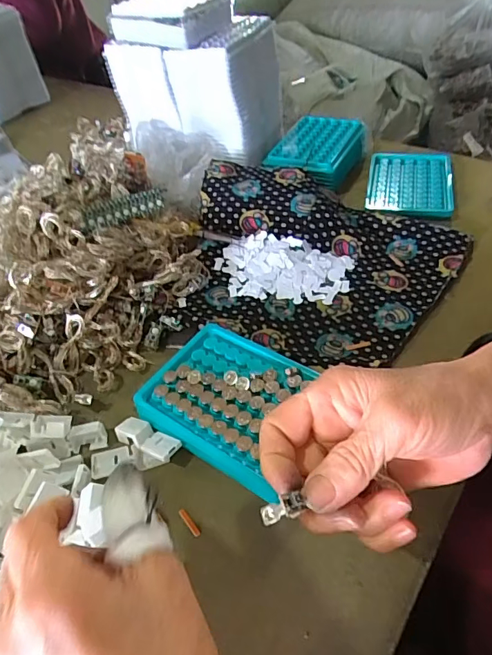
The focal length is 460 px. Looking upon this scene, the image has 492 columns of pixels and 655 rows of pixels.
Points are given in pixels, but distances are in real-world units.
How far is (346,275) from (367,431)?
27.1cm

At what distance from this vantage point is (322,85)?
1.51 m

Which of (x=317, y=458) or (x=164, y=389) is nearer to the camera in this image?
(x=317, y=458)

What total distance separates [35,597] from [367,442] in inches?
5.78

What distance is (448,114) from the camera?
5.003ft

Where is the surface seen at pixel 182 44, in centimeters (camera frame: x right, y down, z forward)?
(-7.1, -32.1, 52.5)

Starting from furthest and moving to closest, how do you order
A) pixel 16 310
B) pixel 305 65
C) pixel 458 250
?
pixel 305 65
pixel 458 250
pixel 16 310

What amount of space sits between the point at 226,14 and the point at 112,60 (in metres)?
0.15

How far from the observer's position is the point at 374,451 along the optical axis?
21.0 cm

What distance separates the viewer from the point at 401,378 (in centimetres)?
22.5

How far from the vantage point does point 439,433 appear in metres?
0.21

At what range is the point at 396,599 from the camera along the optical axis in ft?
0.86

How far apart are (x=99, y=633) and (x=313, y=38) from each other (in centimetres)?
215.3

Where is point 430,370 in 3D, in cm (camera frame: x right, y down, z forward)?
(9.4, 2.2, 23.0)

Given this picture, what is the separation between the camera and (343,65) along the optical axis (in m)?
1.89

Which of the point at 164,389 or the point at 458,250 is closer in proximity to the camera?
the point at 164,389

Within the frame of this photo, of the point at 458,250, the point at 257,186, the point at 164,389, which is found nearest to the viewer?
the point at 164,389

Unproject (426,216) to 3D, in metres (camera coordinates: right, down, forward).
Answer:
(0.204, -0.125, 0.512)

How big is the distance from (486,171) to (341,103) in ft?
3.92

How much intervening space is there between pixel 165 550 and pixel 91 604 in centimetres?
3.8

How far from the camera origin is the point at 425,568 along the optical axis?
0.27m

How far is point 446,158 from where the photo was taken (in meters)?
0.58

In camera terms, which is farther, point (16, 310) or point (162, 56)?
point (162, 56)
